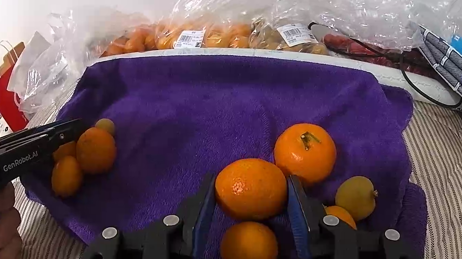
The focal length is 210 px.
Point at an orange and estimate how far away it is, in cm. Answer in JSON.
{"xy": [250, 189], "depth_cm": 10.0}
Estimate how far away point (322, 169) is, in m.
0.123
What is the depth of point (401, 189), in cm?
10.1
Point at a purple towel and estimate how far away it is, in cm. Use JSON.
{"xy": [233, 100], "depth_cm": 21.2}
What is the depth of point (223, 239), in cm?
9.8
